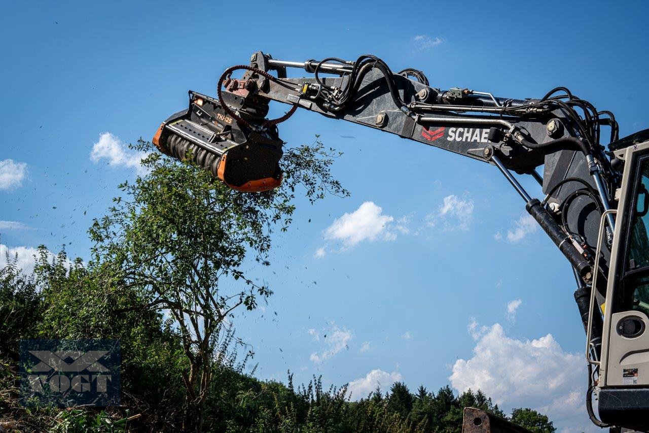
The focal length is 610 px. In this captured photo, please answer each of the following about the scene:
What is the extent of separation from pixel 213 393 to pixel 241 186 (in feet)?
14.8

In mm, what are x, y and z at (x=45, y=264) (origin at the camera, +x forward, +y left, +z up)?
(10281, 4728, -816)

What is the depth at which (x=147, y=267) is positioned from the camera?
8234 mm

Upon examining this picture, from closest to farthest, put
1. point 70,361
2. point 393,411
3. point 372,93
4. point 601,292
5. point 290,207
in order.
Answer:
point 601,292 → point 372,93 → point 70,361 → point 290,207 → point 393,411

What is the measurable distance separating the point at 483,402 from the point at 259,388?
5478 millimetres

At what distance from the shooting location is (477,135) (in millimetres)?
5695

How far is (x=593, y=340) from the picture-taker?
13.8ft

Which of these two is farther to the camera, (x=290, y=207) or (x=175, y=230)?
(x=290, y=207)

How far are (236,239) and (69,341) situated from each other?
2.57 meters

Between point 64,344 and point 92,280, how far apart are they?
34.2 inches

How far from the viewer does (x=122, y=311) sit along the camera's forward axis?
8.16m

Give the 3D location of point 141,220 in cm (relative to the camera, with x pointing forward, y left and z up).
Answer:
(830, 251, -6)

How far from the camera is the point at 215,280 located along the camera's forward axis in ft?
28.2

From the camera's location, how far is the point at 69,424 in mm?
6477

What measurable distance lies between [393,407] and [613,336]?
13.1 m

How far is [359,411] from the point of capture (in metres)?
11.3

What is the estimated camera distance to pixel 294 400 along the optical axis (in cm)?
1116

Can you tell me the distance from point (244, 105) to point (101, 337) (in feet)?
11.8

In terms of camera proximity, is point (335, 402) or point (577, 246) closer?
point (577, 246)

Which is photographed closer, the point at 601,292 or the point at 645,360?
the point at 645,360

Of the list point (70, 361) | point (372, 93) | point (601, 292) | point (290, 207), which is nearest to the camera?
point (601, 292)

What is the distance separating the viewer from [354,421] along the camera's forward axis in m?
11.1

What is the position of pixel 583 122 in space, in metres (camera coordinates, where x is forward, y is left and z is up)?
(4.95, -2.11, 0.76)
